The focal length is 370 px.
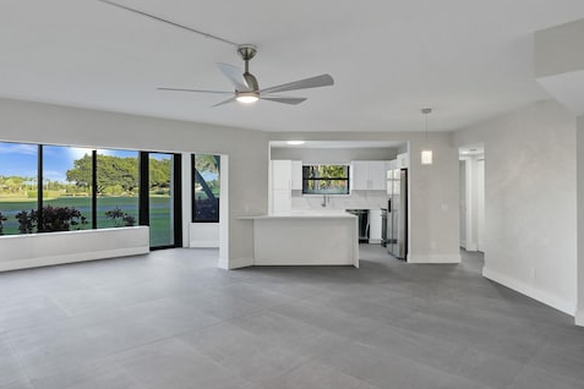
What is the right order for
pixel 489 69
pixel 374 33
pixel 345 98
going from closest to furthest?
1. pixel 374 33
2. pixel 489 69
3. pixel 345 98

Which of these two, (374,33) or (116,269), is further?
(116,269)

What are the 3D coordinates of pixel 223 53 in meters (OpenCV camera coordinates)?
(-0.56, -1.14, 2.89)

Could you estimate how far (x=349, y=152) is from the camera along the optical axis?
9730mm

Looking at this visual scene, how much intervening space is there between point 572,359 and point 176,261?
6.01 m

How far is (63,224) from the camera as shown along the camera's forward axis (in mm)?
7554

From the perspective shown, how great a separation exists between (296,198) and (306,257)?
3.20 m

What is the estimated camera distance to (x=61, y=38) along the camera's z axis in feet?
8.29

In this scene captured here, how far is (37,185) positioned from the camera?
7.20 m

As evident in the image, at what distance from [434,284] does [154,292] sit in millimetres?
4053

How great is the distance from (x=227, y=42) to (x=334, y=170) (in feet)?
24.1

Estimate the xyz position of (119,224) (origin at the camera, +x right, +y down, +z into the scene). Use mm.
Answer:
(-4110, 707, 8404)

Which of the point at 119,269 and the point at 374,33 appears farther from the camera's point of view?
the point at 119,269

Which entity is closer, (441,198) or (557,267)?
(557,267)

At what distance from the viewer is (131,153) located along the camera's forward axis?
844cm

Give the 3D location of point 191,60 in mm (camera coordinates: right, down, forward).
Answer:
(-862, -1146, 3042)

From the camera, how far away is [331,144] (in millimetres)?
8692

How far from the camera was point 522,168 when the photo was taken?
527cm

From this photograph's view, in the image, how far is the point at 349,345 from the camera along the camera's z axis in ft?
11.2

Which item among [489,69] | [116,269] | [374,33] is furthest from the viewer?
[116,269]

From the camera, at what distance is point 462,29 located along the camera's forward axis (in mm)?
2616

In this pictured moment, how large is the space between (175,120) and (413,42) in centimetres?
406

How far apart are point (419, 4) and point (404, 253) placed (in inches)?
236
